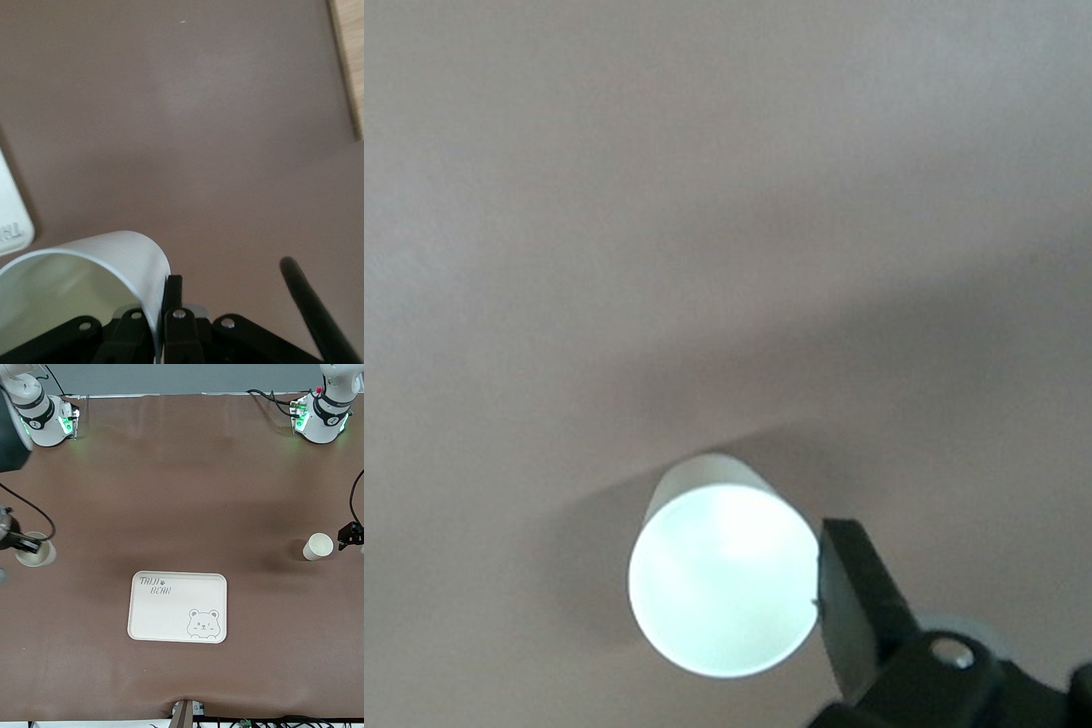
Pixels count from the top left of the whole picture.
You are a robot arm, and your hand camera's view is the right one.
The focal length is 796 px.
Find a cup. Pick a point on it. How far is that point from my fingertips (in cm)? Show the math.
Where the fingertips would meet: at (587, 562), depth ≈ 16.4 cm
Cup: at (725, 593), depth ≈ 31.4 cm
Ahead = object depth − fingertip depth = 31.4 − 16.4 = 15.0 cm
Right of the fingertips ≈ 4.5 cm
Down from the fingertips ≈ 6.9 cm
Distance = √(ahead² + right² + down²) = √(15.0² + 4.5² + 6.9²) = 17.1 cm
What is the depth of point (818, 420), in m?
0.39
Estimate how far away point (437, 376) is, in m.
0.39
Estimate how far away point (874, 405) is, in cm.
39.4
